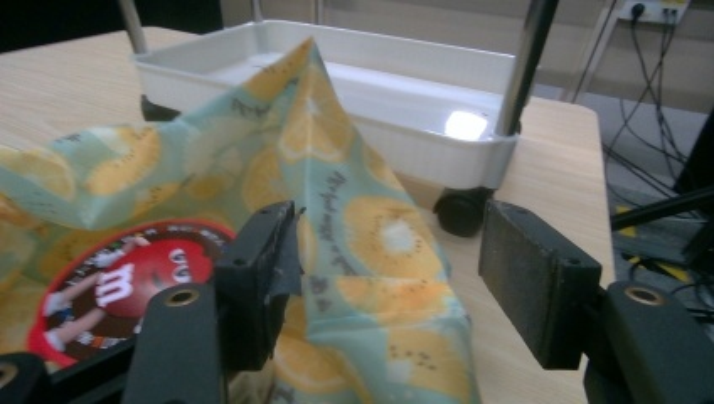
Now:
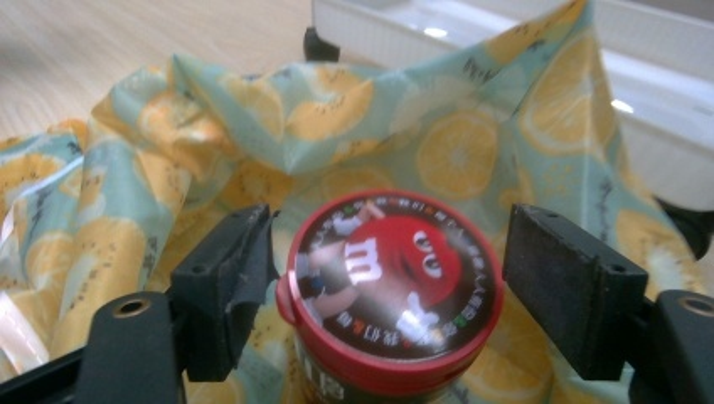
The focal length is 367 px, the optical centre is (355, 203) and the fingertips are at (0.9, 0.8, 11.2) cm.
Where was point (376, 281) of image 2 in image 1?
[123, 298]
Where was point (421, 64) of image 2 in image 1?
[195, 110]
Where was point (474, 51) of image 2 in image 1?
[235, 92]
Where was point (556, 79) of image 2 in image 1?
[295, 105]
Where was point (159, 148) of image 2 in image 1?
out of view
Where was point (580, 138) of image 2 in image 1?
[305, 146]
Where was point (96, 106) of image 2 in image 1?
out of view
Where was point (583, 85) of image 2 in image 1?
[307, 105]
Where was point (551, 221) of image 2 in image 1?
[257, 217]
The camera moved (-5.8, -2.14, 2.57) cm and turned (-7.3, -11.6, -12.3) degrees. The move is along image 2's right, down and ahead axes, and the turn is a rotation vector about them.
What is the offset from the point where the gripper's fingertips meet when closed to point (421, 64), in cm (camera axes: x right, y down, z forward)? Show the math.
Match in image 1: (195, 110)
Lens distortion: small
Without the rotation = (195, 110) rotated by (7.3, 11.6, 12.3) degrees = (299, 41)
Disparity in x = 299 - 421 = -122 px
Pixels from centre = 299 - 355 = -56 px
Depth = (focal length · move right - pixels from centre · move ahead) / disparity = (367 · (-5.8) - (-56) · 2.57) / (-122) = (-2128.6 - (-143.92)) / (-122) = -1984.68 / (-122) = 16.3 cm
Right of the camera = (x - centre x) · depth / focal length = (421 - 355) · 16.3 / 367 = 2.9 cm
Down from the camera = (y - centre y) · depth / focal length = (64 - 203) · 16.3 / 367 = -6.2 cm
Offset = (right, down, depth) - fingertips = (2.9, -6.2, 16.3) - (0.9, 0.8, 11.2) = (2.0, -7.0, 5.1) cm
Is that point where the fingertips would close? no
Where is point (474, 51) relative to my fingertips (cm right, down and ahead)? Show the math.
Match in image 1: (235, 92)
Lens distortion: small
Without the rotation = (235, 92) rotated by (7.3, 11.6, 12.3) degrees = (340, 28)
Disparity in x = 340 - 474 = -134 px
Pixels from centre = 340 - 355 = -15 px
Depth = (focal length · move right - pixels from centre · move ahead) / disparity = (367 · (-5.8) - (-15) · 2.57) / (-134) = (-2128.6 - (-38.55)) / (-134) = -2090.05 / (-134) = 15.6 cm
Right of the camera = (x - centre x) · depth / focal length = (474 - 355) · 15.6 / 367 = 5.1 cm
Down from the camera = (y - centre y) · depth / focal length = (51 - 203) · 15.6 / 367 = -6.5 cm
Offset = (right, down, depth) - fingertips = (5.1, -6.5, 15.6) - (0.9, 0.8, 11.2) = (4.2, -7.3, 4.4) cm
Is that point where the fingertips would close? no
